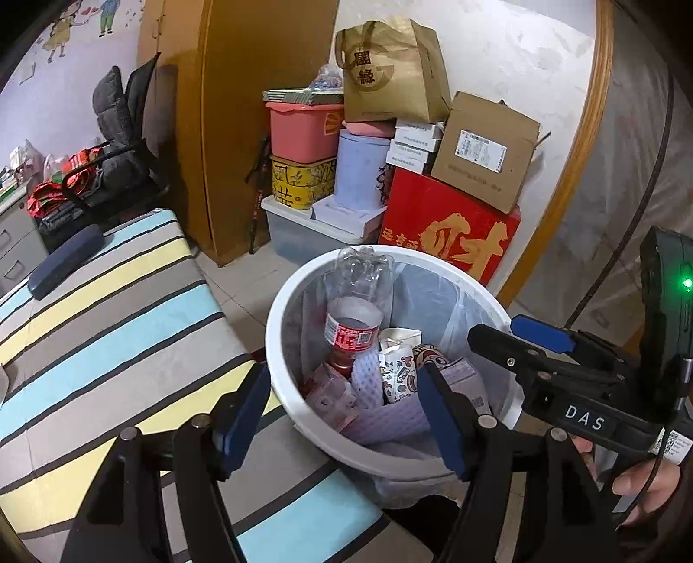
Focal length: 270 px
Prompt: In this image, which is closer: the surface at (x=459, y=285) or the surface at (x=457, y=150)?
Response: The surface at (x=459, y=285)

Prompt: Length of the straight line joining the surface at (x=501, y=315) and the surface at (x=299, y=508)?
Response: 9.7 inches

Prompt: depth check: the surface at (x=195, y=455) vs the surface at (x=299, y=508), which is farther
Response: The surface at (x=299, y=508)

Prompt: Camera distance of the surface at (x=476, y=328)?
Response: 5.8 inches

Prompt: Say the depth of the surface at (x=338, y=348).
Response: 10.8 inches

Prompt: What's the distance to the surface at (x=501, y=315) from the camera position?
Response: 9.4 inches

